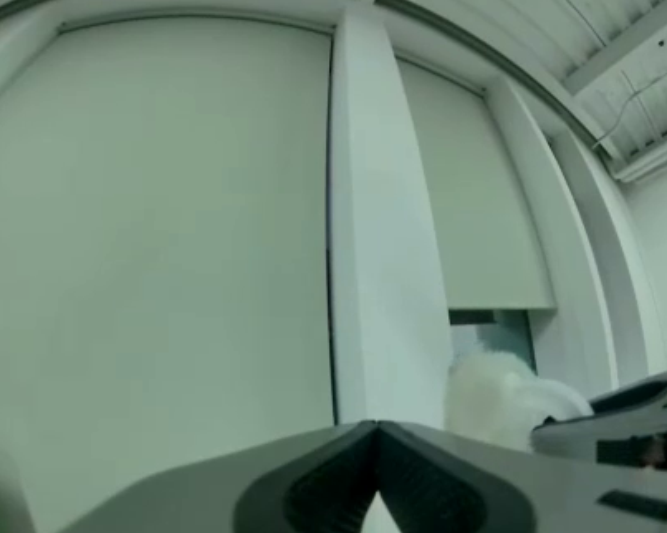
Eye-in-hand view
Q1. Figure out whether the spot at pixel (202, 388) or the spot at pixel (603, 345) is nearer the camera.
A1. The spot at pixel (202, 388) is the nearer one.

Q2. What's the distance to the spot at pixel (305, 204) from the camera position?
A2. Approximately 29.4 inches.

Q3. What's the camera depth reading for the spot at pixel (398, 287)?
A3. 21.5 inches, roughly.

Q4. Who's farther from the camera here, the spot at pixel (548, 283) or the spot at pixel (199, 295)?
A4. My answer is the spot at pixel (548, 283).

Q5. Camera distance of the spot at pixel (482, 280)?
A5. Around 31.1 inches.

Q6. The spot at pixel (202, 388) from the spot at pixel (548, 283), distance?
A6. Close to 53.4 inches.

